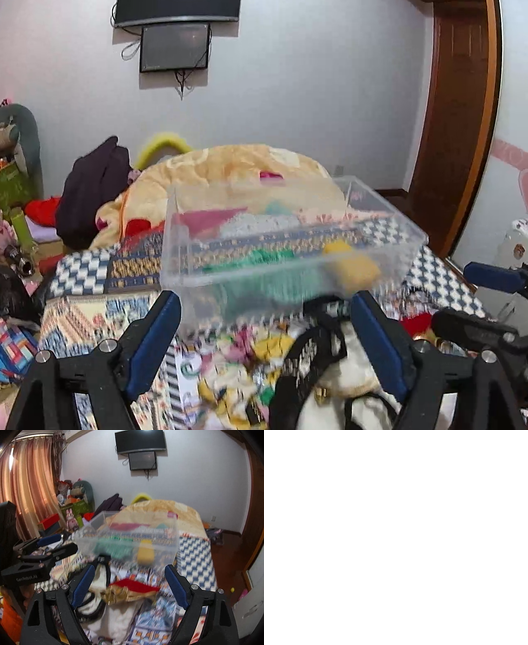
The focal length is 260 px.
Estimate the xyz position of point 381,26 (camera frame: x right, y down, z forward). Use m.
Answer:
(0.925, -1.513, 1.445)

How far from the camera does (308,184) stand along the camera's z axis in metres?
0.342

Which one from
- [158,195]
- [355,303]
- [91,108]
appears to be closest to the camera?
[355,303]

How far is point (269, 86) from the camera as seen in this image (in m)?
1.493

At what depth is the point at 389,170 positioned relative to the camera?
7.051 feet

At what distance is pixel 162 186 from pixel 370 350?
2.574 ft

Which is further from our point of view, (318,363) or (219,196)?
(219,196)

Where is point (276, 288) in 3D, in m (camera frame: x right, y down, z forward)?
(0.010, 0.059, 0.198)

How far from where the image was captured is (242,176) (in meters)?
0.811

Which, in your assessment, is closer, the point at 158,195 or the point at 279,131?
the point at 158,195

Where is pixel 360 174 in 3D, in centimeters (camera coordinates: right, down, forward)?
(82.5, -35.6, 205.9)

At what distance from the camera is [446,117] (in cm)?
164.0

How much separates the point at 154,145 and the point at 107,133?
1.066 feet

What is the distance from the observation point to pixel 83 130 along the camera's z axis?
1.222 m

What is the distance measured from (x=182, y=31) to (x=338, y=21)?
1069 millimetres

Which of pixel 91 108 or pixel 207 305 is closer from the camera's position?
pixel 207 305

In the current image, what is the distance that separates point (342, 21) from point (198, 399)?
2053 millimetres

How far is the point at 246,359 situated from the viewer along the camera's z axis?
0.164 meters

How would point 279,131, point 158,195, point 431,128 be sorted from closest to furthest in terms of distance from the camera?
point 158,195
point 279,131
point 431,128

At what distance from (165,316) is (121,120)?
1.590m

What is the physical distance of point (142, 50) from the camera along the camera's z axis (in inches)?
42.87

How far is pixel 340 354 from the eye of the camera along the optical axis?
0.455 ft

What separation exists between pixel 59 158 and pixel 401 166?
2.831 meters
